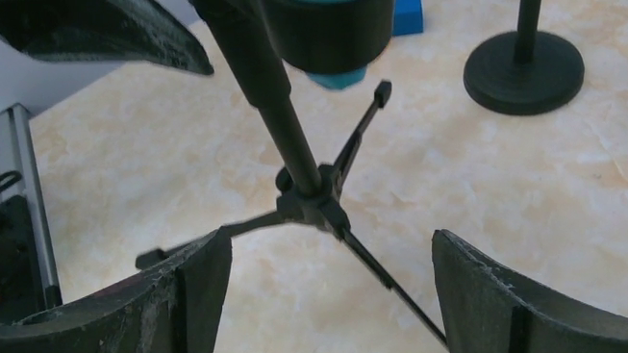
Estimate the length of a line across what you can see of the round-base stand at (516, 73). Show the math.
Real span ≈ 10.8 cm
Opposite edges: (464, 73), (584, 73)
Apparent span = 584 - 464 = 120 px
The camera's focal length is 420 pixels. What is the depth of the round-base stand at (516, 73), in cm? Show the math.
Depth = focal length · real span / apparent span = 420 · 10.8 / 120 = 37.8 cm
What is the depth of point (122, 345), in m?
0.074
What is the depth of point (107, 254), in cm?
40.9
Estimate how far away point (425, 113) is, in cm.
41.5
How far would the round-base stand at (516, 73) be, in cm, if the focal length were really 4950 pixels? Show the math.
Depth = focal length · real span / apparent span = 4950 · 10.8 / 120 = 445.5 cm
